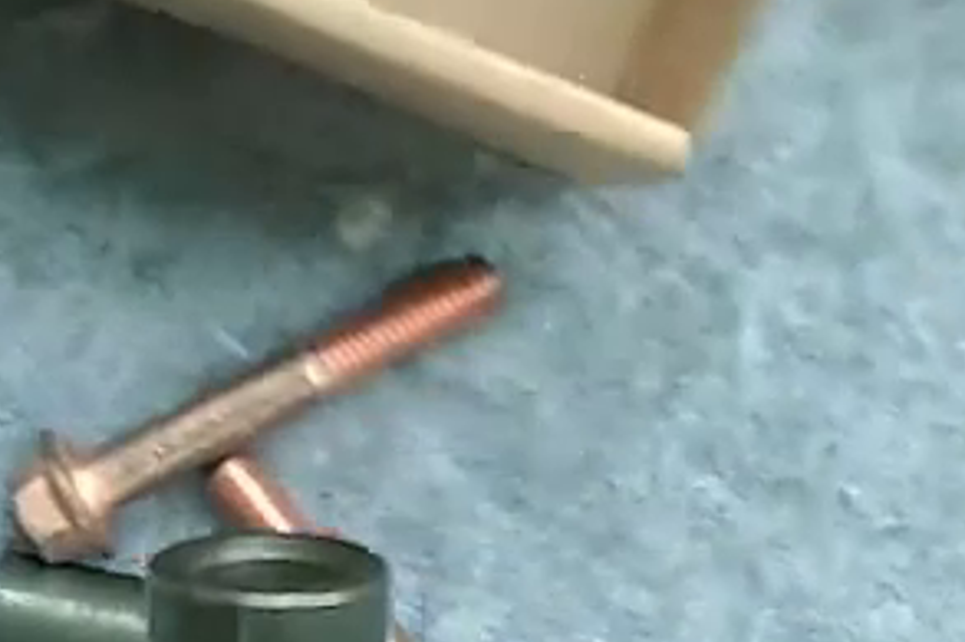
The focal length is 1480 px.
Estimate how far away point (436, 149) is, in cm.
21.2
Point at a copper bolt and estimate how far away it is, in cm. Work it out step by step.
Pixel: (64, 505)
Endpoints: (18, 528), (462, 257)
Size in pixels = √((462 − 18)² + (528 − 257)²) = 520 px
Real size ≈ 7.3 cm
Depth = focal length × real size ÷ size in pixels = 1480 × 7.3 ÷ 520 = 20.8 cm
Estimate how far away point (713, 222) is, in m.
0.216
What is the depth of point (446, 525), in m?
0.221
